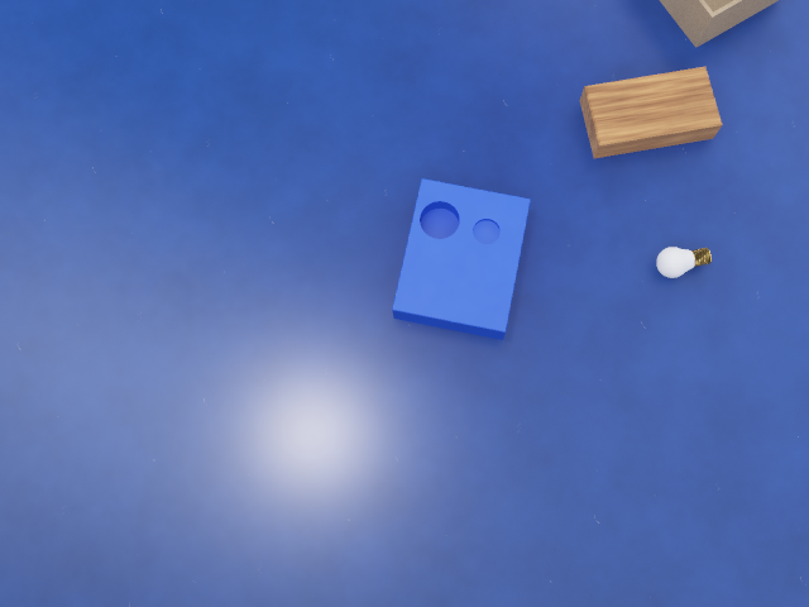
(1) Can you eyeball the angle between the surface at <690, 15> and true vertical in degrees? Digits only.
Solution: 0
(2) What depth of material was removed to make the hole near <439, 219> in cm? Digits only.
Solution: 1.5
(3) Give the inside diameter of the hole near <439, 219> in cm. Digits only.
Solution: 3.1
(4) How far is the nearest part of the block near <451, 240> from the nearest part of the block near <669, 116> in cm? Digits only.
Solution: 7.3
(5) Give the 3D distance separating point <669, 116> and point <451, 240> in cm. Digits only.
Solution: 20.6
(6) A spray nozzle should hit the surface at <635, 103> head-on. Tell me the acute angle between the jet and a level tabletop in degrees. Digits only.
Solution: 90
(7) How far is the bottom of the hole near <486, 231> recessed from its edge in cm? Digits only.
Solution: 0.4
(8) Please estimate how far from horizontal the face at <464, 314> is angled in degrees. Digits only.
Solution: 0
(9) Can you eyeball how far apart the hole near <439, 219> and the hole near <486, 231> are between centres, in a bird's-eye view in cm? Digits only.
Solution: 3.8
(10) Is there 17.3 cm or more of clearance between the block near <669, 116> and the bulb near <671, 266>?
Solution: nope
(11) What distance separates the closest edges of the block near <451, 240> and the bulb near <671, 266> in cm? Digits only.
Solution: 10.8
